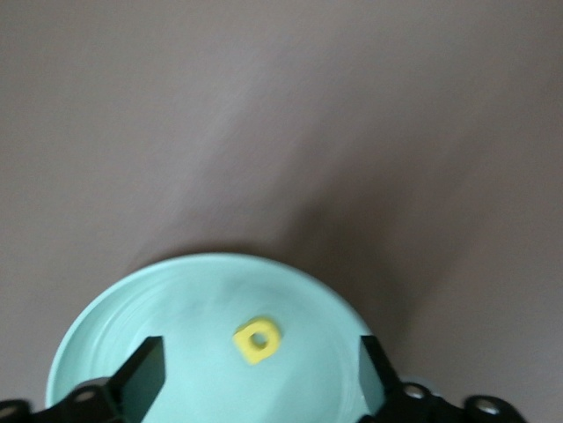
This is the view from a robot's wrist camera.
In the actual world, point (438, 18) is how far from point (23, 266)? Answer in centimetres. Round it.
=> The distance is about 29 centimetres.
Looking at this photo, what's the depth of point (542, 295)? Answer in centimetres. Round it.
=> About 22 centimetres from the camera.
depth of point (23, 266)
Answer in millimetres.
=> Estimated at 208 millimetres.
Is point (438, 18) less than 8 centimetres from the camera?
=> no
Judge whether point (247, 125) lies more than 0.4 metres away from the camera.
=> no
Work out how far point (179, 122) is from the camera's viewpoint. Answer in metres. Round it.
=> 0.20 metres from the camera.
